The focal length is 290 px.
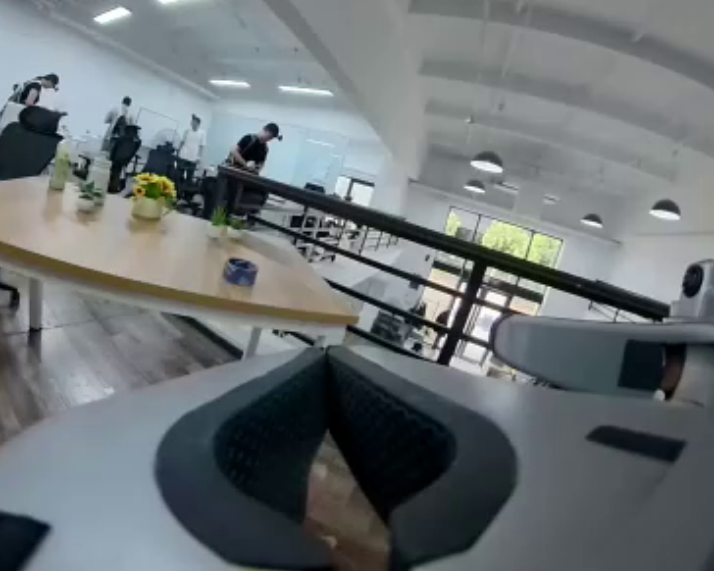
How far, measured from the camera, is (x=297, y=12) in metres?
1.365

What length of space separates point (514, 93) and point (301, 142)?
4.002 metres

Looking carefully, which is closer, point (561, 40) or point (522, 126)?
point (561, 40)

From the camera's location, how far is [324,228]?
3763mm

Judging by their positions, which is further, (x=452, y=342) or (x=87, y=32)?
(x=87, y=32)

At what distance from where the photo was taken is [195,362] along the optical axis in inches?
55.93

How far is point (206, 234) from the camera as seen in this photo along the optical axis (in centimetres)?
101.0

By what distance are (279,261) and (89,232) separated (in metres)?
0.608

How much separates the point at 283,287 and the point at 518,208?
630.9 cm

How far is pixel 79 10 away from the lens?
2.219 meters

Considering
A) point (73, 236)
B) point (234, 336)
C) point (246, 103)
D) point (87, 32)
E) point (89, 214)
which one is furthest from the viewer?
point (246, 103)

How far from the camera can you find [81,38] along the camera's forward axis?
2.521 meters

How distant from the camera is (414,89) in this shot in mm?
4286

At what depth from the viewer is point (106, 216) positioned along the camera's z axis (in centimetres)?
74.8

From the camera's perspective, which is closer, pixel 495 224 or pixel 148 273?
pixel 148 273

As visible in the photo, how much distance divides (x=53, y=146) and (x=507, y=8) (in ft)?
14.550

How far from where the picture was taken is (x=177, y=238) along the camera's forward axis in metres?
0.848

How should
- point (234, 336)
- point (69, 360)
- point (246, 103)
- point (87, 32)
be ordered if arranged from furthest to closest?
1. point (246, 103)
2. point (87, 32)
3. point (234, 336)
4. point (69, 360)

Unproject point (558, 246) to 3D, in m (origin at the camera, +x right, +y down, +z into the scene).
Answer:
(4.335, -0.646, 5.833)

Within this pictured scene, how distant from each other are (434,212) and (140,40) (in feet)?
22.616

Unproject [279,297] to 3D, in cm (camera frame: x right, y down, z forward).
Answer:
(-19.4, 3.4, 74.2)

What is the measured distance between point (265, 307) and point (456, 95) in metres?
5.269

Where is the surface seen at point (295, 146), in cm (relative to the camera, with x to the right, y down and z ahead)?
(-122.7, -276.7, 537.3)
